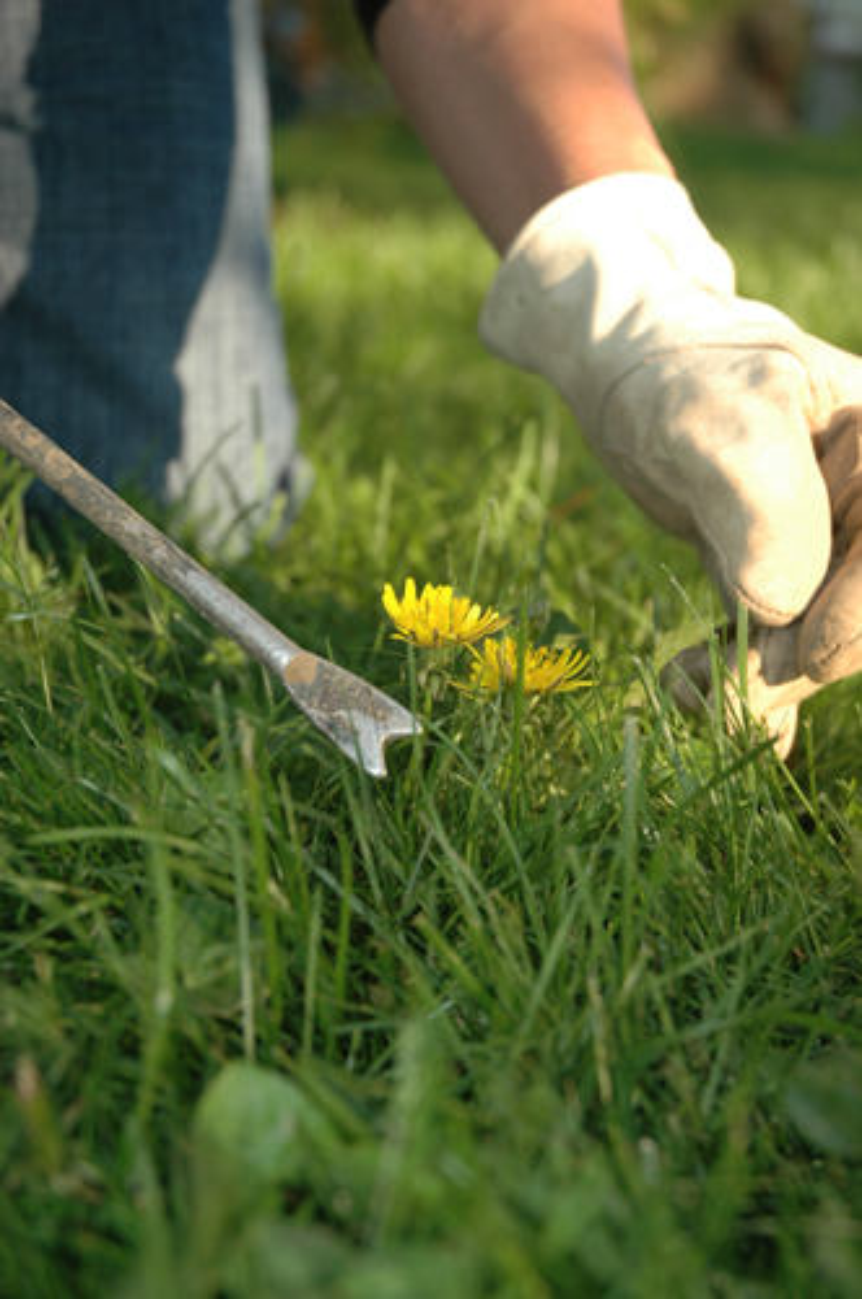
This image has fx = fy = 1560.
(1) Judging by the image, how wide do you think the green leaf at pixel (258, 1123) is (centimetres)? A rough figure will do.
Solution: Roughly 4 cm
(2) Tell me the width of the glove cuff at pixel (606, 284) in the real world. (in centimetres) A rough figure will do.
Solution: Roughly 11 cm
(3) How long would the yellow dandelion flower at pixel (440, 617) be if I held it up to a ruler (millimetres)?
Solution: Roughly 44 mm
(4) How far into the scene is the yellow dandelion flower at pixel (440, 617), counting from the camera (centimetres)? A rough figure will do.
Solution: Roughly 56 cm
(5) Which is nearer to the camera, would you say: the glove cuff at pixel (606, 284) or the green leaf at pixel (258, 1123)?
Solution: The green leaf
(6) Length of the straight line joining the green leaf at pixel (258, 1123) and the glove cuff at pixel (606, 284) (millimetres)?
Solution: Roughly 396 mm
